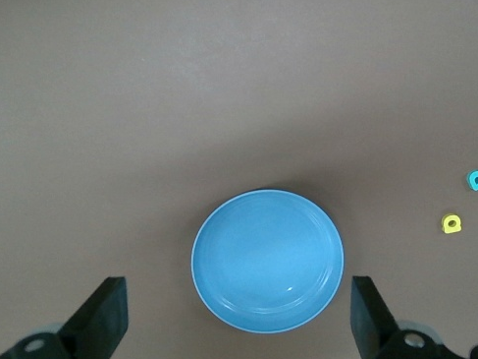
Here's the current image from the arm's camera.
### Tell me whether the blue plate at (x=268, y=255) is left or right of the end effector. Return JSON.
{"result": "right"}

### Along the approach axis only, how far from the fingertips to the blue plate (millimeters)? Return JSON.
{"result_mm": 336}

